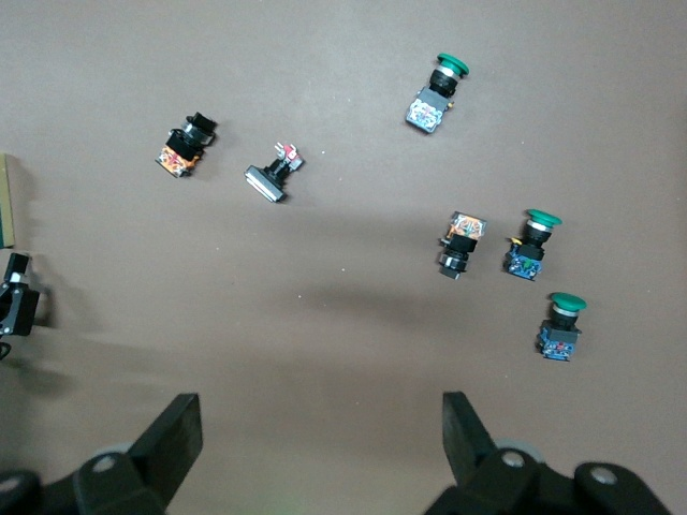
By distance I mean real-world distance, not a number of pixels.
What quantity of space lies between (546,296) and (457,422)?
1.467ft

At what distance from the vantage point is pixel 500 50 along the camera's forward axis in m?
0.46

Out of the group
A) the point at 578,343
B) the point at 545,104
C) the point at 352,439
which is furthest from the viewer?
the point at 352,439

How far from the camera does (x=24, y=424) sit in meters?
0.62

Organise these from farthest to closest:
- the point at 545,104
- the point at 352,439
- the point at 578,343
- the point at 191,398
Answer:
the point at 352,439
the point at 578,343
the point at 545,104
the point at 191,398

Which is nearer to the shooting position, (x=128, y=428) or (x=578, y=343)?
(x=578, y=343)

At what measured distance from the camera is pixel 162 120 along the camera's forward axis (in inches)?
19.73

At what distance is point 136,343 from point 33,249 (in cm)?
18.5

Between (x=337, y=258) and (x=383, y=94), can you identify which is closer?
(x=383, y=94)

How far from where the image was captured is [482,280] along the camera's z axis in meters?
0.52

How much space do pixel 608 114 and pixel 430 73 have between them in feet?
0.67

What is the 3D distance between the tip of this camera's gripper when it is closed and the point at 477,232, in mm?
365

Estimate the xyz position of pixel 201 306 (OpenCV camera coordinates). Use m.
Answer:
(-0.194, 0.063, 0.555)

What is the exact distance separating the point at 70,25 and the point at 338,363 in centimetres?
52.5

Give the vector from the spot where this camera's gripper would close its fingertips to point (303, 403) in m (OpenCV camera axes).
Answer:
(-0.049, 0.143, 0.415)

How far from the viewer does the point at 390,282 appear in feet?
1.73

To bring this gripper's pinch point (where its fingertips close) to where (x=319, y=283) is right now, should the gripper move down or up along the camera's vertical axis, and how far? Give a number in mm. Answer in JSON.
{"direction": "up", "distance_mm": 28}

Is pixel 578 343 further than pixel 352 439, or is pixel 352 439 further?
pixel 352 439

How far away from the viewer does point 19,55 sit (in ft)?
1.62

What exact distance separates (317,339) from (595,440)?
402 mm

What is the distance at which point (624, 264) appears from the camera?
19.74 inches

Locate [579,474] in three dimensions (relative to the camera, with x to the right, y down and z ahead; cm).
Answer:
(5.6, 5.2, 9.8)

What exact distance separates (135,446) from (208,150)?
0.44 m

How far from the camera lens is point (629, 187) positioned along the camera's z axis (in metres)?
0.48

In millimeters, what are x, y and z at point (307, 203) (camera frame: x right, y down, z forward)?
(-48, -69, 512)

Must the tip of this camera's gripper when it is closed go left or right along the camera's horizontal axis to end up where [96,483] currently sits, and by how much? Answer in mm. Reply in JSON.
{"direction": "left", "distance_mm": 51}

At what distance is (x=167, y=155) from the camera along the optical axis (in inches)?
19.06
